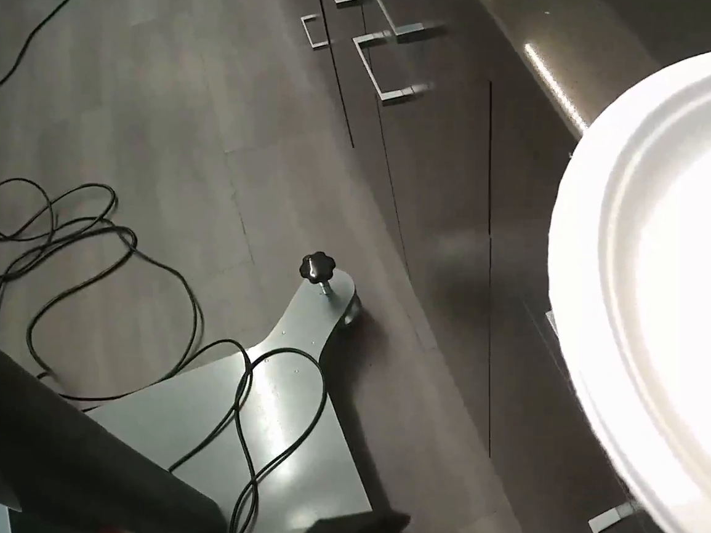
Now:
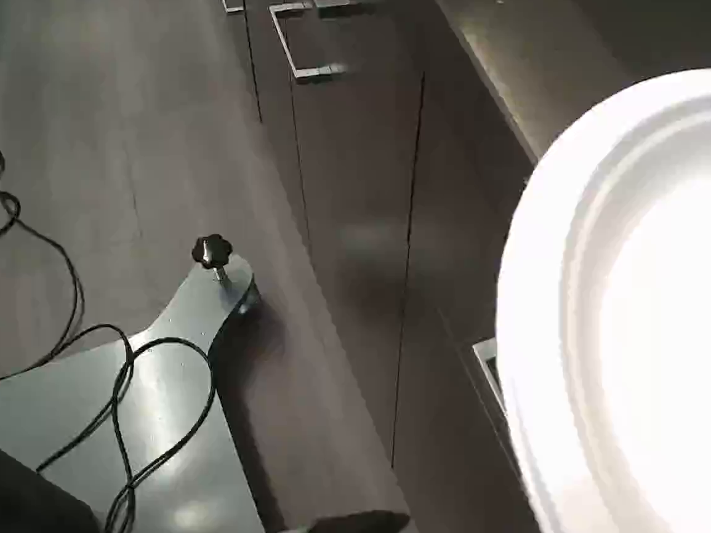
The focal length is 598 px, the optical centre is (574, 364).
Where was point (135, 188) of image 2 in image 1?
[243, 216]
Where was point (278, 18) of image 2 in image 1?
[361, 48]
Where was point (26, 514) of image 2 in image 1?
[157, 510]
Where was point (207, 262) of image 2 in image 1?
[313, 278]
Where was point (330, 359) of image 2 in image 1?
[429, 361]
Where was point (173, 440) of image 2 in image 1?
[290, 440]
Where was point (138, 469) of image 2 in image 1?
[259, 467]
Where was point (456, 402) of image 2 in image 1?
[539, 379]
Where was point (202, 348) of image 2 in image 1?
[313, 356]
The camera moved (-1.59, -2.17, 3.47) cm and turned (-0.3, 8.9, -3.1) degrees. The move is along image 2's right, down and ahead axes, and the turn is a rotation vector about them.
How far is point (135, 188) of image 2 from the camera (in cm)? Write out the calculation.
Match in image 1: (243, 216)
Lens distortion: too large to triangulate
Depth by eye ≈ 104.2 cm
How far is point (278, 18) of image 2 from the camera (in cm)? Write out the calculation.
Match in image 1: (361, 48)
Lens distortion: too large to triangulate
Depth by eye ≈ 52.5 cm
